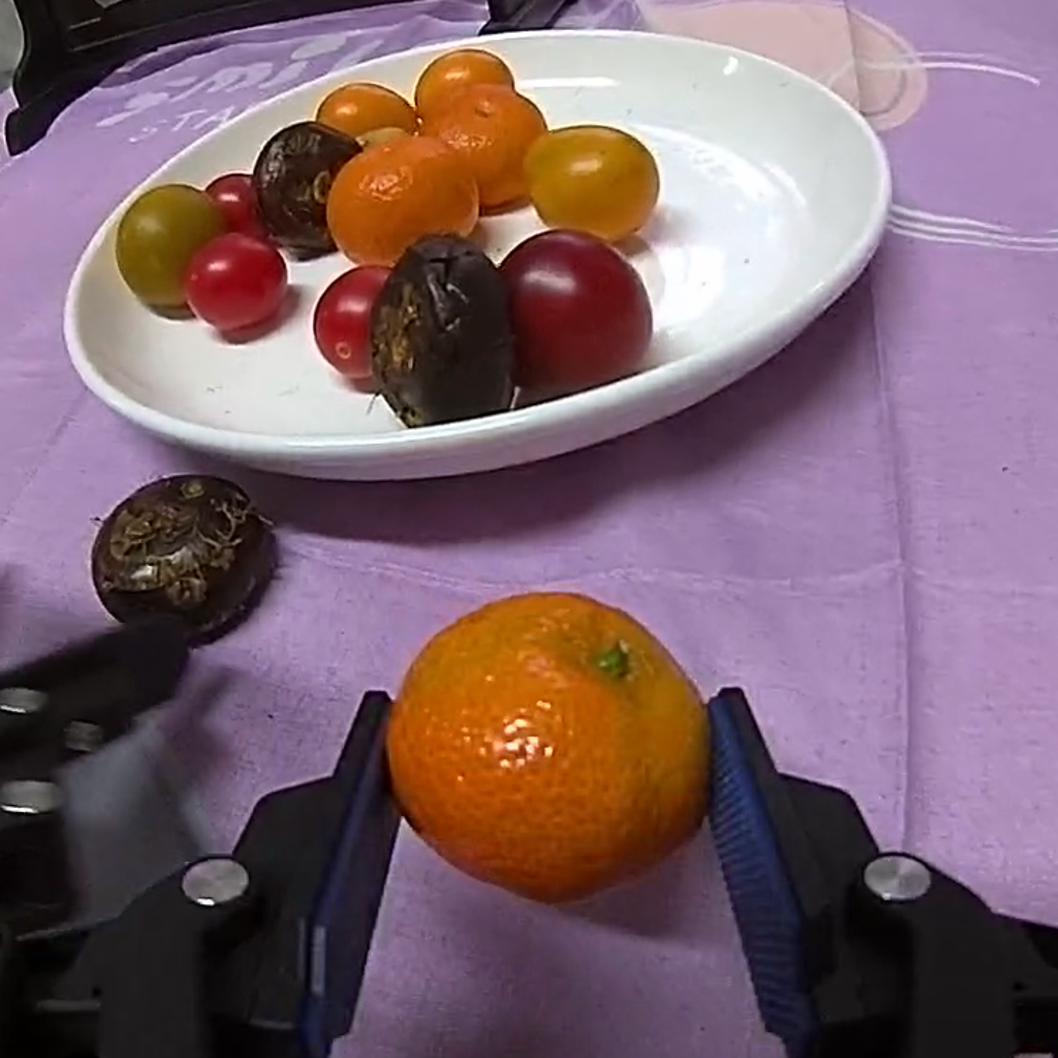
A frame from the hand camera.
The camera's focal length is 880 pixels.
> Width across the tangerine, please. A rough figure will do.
roughly 4 cm
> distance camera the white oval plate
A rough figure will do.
25 cm, roughly.
